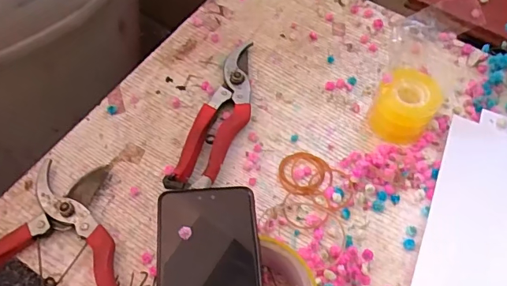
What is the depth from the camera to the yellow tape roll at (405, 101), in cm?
43.6
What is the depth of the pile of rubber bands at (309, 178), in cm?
42.7
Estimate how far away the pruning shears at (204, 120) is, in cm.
44.7
